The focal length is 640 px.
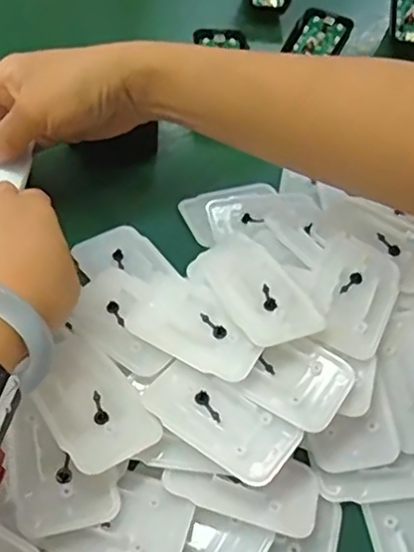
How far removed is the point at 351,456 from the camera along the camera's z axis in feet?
1.023

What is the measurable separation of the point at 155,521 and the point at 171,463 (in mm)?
25

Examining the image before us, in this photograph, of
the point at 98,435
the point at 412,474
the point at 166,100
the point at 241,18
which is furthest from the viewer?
the point at 241,18

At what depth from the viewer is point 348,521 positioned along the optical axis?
30.1 centimetres

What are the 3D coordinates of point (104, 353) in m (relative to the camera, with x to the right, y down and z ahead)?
(-0.051, 0.038, 0.317)

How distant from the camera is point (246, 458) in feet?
0.925

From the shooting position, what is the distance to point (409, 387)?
329mm

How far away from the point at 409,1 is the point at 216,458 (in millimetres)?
488

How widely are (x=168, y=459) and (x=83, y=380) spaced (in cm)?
5.4

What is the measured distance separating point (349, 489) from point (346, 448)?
0.74 inches

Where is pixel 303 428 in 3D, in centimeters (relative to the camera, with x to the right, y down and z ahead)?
(4.3, 6.8, 29.2)

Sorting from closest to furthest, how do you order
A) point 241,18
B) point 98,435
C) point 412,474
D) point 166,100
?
point 98,435 < point 412,474 < point 166,100 < point 241,18

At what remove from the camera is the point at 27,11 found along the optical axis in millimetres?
654

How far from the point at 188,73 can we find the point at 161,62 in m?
0.017

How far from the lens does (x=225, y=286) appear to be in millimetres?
320

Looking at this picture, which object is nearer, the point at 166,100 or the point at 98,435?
the point at 98,435

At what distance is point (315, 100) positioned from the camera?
312 mm

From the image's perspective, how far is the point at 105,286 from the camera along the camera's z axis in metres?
0.350

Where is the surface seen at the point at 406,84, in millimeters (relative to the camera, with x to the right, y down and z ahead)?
(92, -89, 296)

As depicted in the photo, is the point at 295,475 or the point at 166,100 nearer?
the point at 295,475

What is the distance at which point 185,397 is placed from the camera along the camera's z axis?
0.980 ft

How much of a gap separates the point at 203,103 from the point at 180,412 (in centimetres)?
16.1
